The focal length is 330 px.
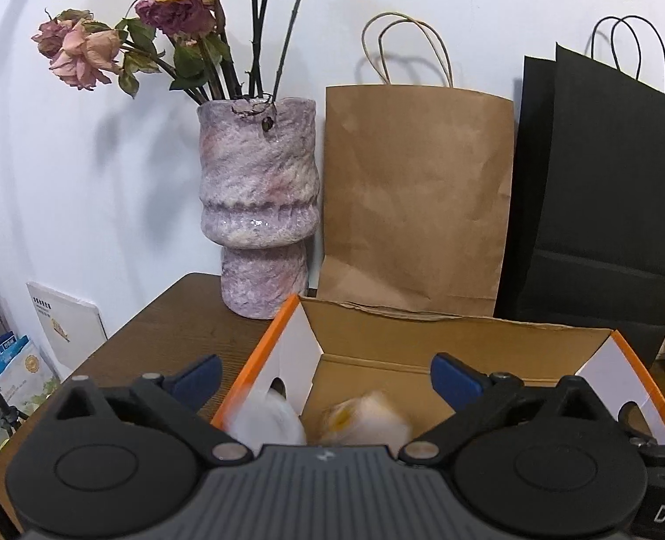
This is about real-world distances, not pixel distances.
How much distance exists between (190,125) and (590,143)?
484mm

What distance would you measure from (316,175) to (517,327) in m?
0.251

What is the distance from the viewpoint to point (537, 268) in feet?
0.882

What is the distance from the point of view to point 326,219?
37.0 centimetres

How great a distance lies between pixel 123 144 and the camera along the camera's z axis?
1.439 feet

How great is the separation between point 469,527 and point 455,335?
25.3 cm

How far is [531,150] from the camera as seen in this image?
0.889ft

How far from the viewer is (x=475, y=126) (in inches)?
11.04

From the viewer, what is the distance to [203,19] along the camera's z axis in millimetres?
184

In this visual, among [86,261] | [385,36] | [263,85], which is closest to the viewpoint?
[385,36]

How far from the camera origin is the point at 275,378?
22.7 centimetres

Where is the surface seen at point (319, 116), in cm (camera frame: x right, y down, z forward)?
(-1.5, -18.1, 35.7)

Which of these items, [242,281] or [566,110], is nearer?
[566,110]

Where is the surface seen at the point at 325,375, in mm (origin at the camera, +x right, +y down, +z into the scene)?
(-7, 96, 289)

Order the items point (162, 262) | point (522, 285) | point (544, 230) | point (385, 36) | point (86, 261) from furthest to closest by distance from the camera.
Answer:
1. point (86, 261)
2. point (162, 262)
3. point (385, 36)
4. point (522, 285)
5. point (544, 230)

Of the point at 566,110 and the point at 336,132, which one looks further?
the point at 336,132

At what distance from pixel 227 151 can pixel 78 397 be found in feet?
0.833

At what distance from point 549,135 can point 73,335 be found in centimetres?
108.5

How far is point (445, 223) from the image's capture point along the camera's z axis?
0.315 meters

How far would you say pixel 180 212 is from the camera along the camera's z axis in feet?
1.529

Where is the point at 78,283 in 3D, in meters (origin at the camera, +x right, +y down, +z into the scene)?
(-0.611, 0.029, 0.614)

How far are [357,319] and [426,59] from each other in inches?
11.75

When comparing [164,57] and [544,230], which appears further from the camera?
[164,57]
